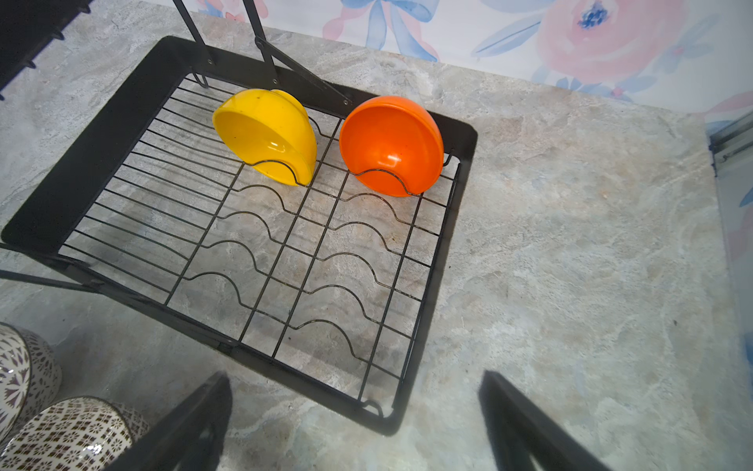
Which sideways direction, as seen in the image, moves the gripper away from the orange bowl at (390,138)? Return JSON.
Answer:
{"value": "left"}
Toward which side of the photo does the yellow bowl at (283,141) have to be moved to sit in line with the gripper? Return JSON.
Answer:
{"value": "right"}
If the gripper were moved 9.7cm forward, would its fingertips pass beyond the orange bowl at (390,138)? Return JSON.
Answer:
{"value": false}
